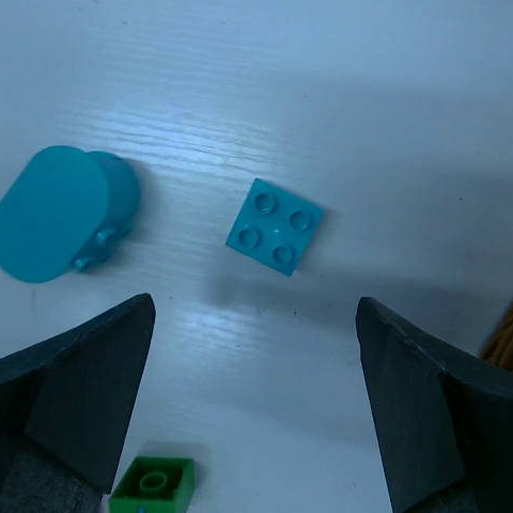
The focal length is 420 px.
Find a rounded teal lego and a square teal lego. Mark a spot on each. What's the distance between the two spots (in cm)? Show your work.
Rounded teal lego: pixel (62, 214), depth: about 16.6 cm
Square teal lego: pixel (275, 227), depth: about 17.3 cm
Gap across the image: about 8.5 cm
Depth gap = 17.3 - 16.6 = 0.7 cm
Total distance = sqrt(gap across the image^2 + depth gap^2) = sqrt(8.5^2 + 0.7^2) = 8.5 cm
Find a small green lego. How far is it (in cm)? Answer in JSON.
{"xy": [155, 481], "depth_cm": 20.9}
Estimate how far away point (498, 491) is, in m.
0.06
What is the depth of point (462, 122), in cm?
17.6
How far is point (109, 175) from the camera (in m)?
0.17
